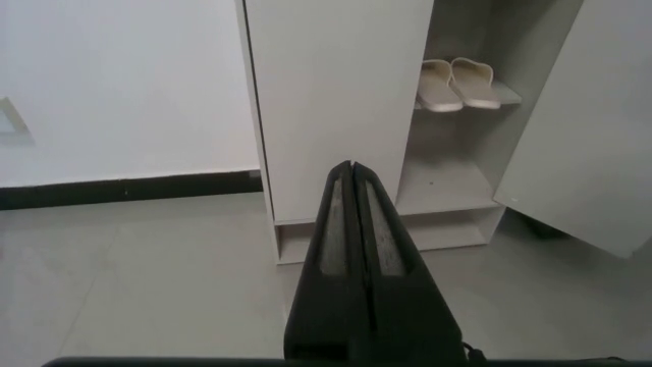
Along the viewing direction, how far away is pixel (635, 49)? approx. 17.3 inches
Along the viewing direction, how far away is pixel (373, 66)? approx. 17.6 inches
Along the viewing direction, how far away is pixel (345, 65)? approx. 17.3 inches
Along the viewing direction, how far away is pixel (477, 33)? approx. 27.8 inches
